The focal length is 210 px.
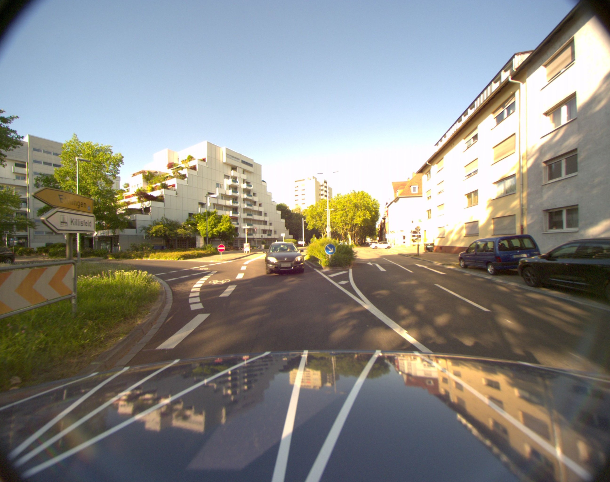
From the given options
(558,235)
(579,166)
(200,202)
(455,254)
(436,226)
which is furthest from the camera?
(200,202)

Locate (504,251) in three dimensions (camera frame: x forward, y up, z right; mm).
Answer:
(9650, -361, 8951)

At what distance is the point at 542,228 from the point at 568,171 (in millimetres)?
3934

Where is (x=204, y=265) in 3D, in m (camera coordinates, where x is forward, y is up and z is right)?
(14.54, -1.52, -6.89)

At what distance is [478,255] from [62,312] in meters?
14.9

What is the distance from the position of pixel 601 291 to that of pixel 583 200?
8327 mm

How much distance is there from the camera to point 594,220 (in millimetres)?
9689

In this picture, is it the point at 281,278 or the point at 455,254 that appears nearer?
the point at 281,278

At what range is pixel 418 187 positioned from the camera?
157 ft

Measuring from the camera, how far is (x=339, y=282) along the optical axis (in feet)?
26.8

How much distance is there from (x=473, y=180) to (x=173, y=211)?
49.2 metres

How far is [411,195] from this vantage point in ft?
156

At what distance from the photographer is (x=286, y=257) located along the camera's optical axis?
968cm

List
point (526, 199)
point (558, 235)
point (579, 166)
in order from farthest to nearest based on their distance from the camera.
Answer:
point (526, 199) > point (558, 235) > point (579, 166)

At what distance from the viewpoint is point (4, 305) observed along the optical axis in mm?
2691

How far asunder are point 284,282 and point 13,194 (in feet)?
223

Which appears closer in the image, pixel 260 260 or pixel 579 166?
pixel 579 166

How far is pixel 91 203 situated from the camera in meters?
31.4

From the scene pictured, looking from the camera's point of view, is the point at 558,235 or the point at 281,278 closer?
the point at 281,278

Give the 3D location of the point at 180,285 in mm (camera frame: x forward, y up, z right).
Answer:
(8592, -1667, -5026)

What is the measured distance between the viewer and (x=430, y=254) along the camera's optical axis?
24724 millimetres

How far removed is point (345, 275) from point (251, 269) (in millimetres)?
5871

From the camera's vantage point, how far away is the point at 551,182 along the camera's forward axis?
11942 millimetres
